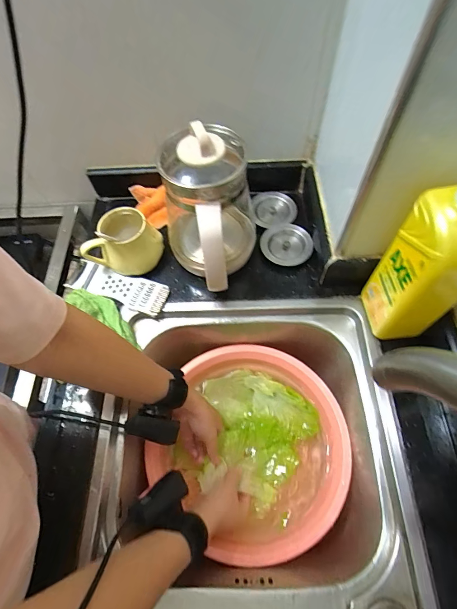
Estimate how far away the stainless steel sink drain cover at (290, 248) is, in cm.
56.9
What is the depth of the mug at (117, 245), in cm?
53.7
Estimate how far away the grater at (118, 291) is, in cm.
54.7
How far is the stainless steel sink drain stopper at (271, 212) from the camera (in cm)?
60.4
